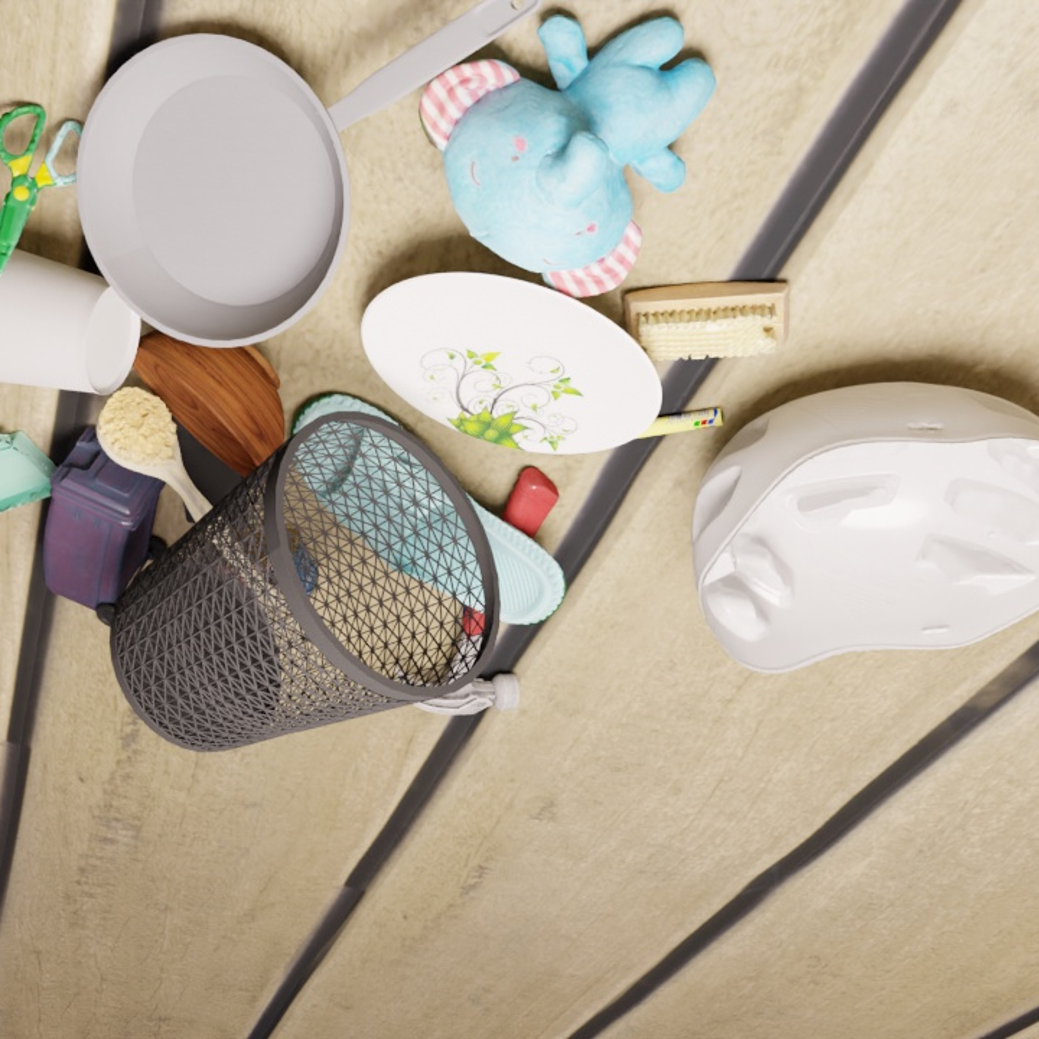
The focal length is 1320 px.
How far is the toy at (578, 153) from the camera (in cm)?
83.4
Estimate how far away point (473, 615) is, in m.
1.21
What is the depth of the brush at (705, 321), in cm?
95.5
